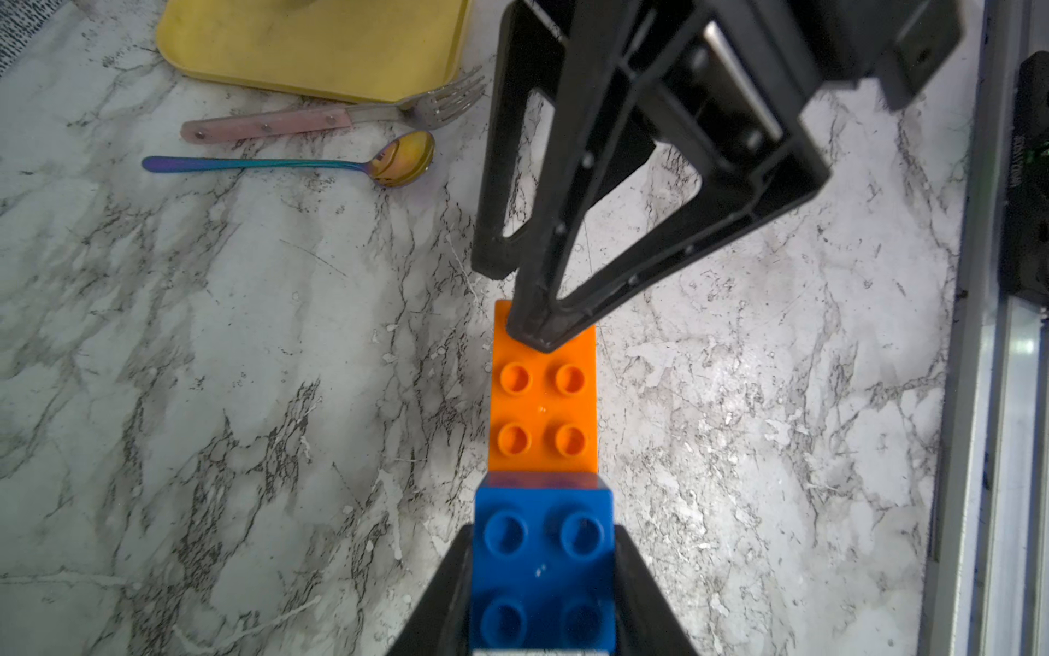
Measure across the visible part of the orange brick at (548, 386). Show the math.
Physical span ≈ 2.9 cm
Opposite edges: (491, 385), (595, 387)
Span in the image = sqrt((595 - 491)^2 + (387 - 385)^2) = 104 px
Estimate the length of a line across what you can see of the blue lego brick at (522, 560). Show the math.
Physical span ≈ 2.9 cm
Opposite edges: (473, 560), (613, 562)
Span in the image = sqrt((613 - 473)^2 + (562 - 560)^2) = 140 px
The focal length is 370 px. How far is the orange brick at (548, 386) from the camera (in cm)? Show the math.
Depth = focal length * physical span / span in the image = 370 * 2.9 / 104 = 10.3 cm
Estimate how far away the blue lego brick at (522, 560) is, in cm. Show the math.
Depth = focal length * physical span / span in the image = 370 * 2.9 / 140 = 7.7 cm
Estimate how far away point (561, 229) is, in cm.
9.0
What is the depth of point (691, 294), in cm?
24.3
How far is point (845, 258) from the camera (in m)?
0.252
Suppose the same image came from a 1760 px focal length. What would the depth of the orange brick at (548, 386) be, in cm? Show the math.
Depth = focal length * physical span / span in the image = 1760 * 2.9 / 104 = 49.1 cm
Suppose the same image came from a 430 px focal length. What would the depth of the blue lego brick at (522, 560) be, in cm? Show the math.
Depth = focal length * physical span / span in the image = 430 * 2.9 / 140 = 8.9 cm
